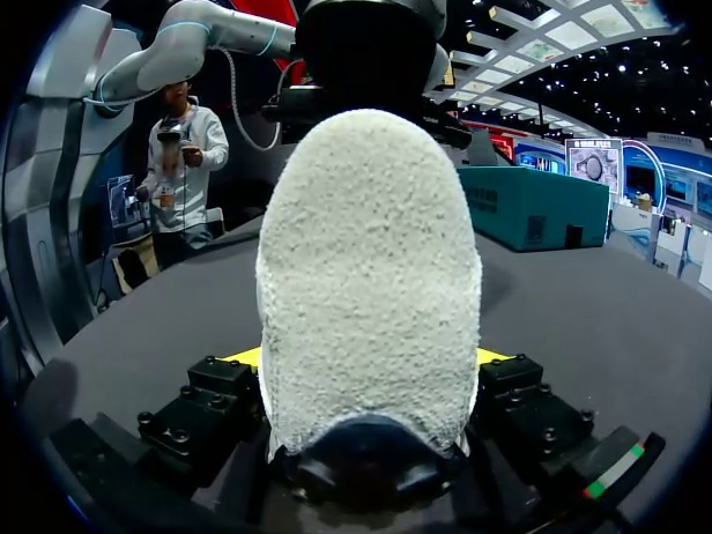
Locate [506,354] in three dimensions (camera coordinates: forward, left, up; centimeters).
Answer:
(14.3, -10.7, -6.4)

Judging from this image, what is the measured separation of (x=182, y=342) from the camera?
0.552 ft

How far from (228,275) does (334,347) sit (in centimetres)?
31.2

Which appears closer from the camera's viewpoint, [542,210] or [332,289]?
[332,289]

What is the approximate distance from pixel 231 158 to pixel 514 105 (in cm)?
648.4

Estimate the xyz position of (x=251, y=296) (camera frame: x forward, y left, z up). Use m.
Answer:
(0.254, 0.116, -0.033)

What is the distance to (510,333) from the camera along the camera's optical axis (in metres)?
0.164

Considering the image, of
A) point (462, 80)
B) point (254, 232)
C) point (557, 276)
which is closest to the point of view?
point (557, 276)

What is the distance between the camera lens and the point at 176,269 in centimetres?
34.5

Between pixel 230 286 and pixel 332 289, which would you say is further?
pixel 230 286

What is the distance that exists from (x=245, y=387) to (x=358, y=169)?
0.079 m

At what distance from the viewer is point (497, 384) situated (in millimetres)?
63

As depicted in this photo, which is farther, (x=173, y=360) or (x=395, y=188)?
(x=173, y=360)

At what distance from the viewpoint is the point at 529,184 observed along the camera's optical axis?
11.78 inches

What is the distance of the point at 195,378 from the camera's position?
66mm

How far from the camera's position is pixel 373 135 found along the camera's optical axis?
2.27 inches

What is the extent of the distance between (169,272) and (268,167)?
7.850ft

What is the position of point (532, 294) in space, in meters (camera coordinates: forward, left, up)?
(0.215, -0.191, -0.032)

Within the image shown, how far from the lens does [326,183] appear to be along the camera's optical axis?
5.8 centimetres

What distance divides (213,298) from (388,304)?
0.259 meters

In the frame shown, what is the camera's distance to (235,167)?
2.313 meters

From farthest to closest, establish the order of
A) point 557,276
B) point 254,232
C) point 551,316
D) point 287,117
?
point 254,232 → point 557,276 → point 551,316 → point 287,117

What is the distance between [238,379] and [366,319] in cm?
5.1
